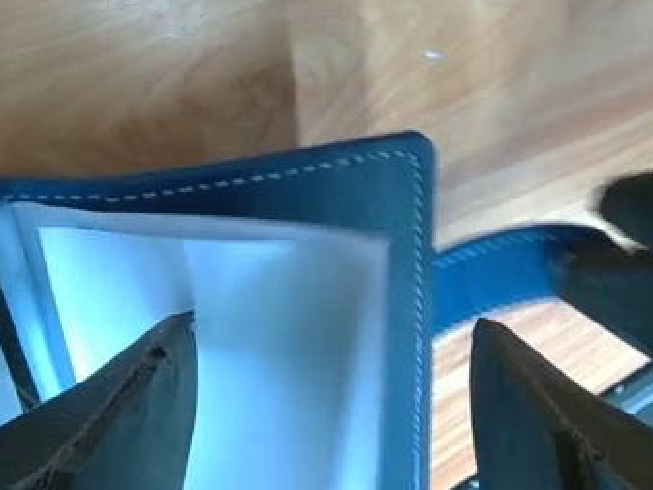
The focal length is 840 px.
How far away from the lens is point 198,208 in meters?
0.148

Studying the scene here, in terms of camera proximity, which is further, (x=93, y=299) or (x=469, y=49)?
(x=469, y=49)

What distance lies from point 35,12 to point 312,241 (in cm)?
5.8

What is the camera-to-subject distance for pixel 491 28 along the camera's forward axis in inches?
7.55

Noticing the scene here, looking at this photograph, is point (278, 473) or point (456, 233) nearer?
point (278, 473)

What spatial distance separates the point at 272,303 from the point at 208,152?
0.038 m

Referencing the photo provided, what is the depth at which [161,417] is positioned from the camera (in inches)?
4.61

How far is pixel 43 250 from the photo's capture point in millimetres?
151

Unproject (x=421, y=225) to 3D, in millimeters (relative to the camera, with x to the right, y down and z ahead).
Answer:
(19, -4, 167)

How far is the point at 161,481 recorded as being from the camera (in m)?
0.118

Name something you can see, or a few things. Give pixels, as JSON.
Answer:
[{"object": "holder", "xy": [400, 229]}]

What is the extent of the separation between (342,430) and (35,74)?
79 mm

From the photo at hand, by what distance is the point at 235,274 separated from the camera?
0.476 ft

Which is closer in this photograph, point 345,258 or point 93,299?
point 345,258

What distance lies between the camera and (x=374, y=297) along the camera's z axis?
0.136 m

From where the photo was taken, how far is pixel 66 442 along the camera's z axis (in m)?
0.089

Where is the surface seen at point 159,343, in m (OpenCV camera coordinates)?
(-0.025, 0.015, 0.126)

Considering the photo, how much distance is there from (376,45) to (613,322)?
3.10 inches
